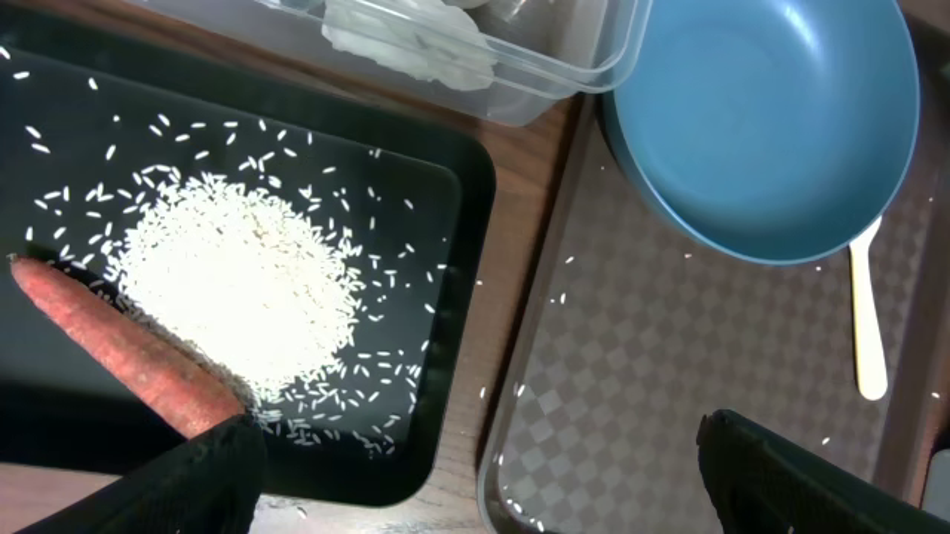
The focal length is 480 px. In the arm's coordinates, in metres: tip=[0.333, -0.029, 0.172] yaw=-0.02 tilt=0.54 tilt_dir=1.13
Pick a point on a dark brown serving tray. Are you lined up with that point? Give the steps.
Dark brown serving tray: at (688, 333)
Going straight down, the gripper lands at: (401, 337)
Error right in the image: about 0.181 m
Error up in the image: about 0.001 m
Image right, in the arm's axes = (cos(yaw), sin(yaw)) = (cos(-0.02), sin(-0.02)) = (1.000, -0.020)
Image up, in the arm's axes = (-sin(yaw), cos(yaw)) = (0.020, 1.000)
Move = error right * image right + error up * image up = 0.181 * (1.000, -0.020) + 0.001 * (0.020, 1.000) = (0.181, -0.003) m
Target = tip + move = (0.333, -0.029) + (0.181, -0.003) = (0.514, -0.032) m
Length of the move = sqrt(0.181^2 + (-0.003)^2) = 0.181 m
Lined up (within 0.02 m)? 0.181 >= 0.02, so no
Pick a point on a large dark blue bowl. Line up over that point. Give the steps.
Large dark blue bowl: at (763, 110)
Going straight down, the gripper lands at: (401, 337)
Error right in the image: about 0.235 m
Error up in the image: about 0.149 m
Image right, in the arm's axes = (cos(yaw), sin(yaw)) = (cos(-0.02), sin(-0.02)) = (1.000, -0.020)
Image up, in the arm's axes = (-sin(yaw), cos(yaw)) = (0.020, 1.000)
Move = error right * image right + error up * image up = 0.235 * (1.000, -0.020) + 0.149 * (0.020, 1.000) = (0.238, 0.144) m
Target = tip + move = (0.333, -0.029) + (0.238, 0.144) = (0.571, 0.115) m
Length of the move = sqrt(0.238^2 + 0.144^2) = 0.278 m
Already lined up (within 0.02 m)? 0.278 >= 0.02, so no
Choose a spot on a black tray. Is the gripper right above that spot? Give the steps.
Black tray: at (77, 423)
Going straight down, the gripper lands at: (401, 337)
Error right in the image: about -0.157 m
Error up in the image: about -0.040 m
Image right, in the arm's axes = (cos(yaw), sin(yaw)) = (cos(-0.02), sin(-0.02)) = (1.000, -0.020)
Image up, in the arm's axes = (-sin(yaw), cos(yaw)) = (0.020, 1.000)
Move = error right * image right + error up * image up = -0.157 * (1.000, -0.020) + (-0.040) * (0.020, 1.000) = (-0.158, -0.037) m
Target = tip + move = (0.333, -0.029) + (-0.158, -0.037) = (0.175, -0.066) m
Length of the move = sqrt((-0.158)^2 + (-0.037)^2) = 0.162 m
Lined up (within 0.02 m)? 0.162 >= 0.02, so no
